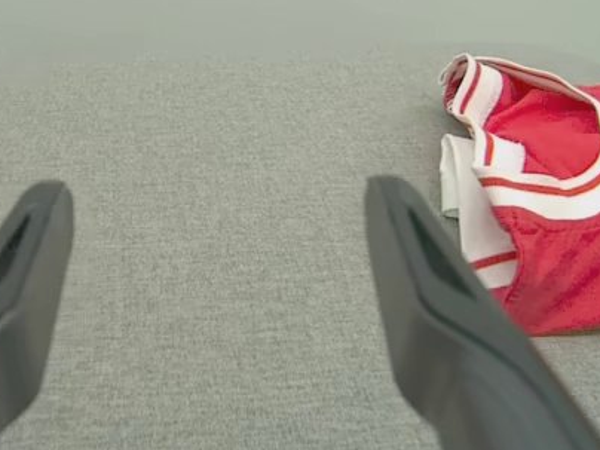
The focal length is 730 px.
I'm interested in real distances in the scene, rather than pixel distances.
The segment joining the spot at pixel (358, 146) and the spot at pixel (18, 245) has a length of 308 mm.
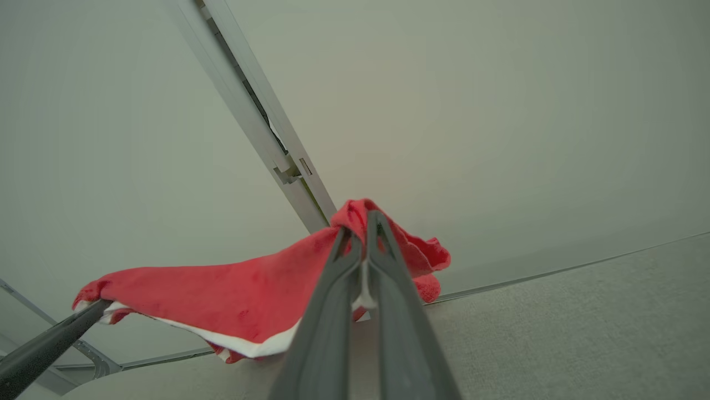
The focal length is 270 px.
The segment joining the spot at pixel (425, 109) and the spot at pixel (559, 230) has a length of 373 mm.
